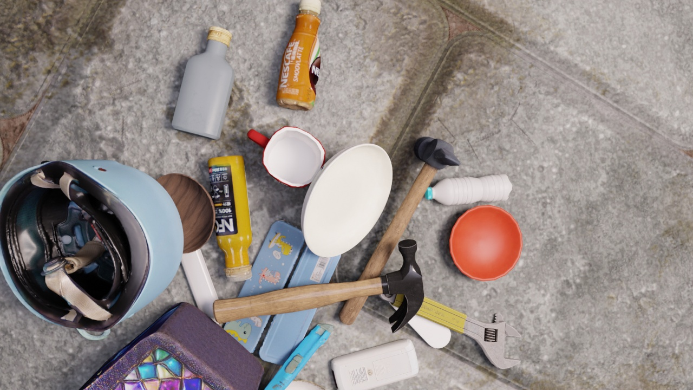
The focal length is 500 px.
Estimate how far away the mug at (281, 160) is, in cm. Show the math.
Edge pixels: (247, 133), (324, 163)
True span across the view ≈ 12.1 cm
Apparent span = √((324 - 247)² + (163 - 133)²) = 83 px
Depth = focal length × true span / apparent span = 500 × 12.1 / 83 = 72.9 cm
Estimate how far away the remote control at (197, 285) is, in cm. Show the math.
Edge pixels: (190, 252), (215, 320)
True span across the view ≈ 11.2 cm
Apparent span = √((215 - 190)² + (320 - 252)²) = 72 px
Depth = focal length × true span / apparent span = 500 × 11.2 / 72 = 77.8 cm
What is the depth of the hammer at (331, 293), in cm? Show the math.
Edge pixels: (215, 319), (416, 253)
True span across the view ≈ 31.0 cm
Apparent span = √((416 - 215)² + (319 - 253)²) = 212 px
Depth = focal length × true span / apparent span = 500 × 31.0 / 212 = 73.1 cm
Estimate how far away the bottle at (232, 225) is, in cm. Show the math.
Edge pixels: (225, 156), (238, 281)
True span across the view ≈ 19.0 cm
Apparent span = √((238 - 225)² + (281 - 156)²) = 126 px
Depth = focal length × true span / apparent span = 500 × 19.0 / 126 = 75.4 cm
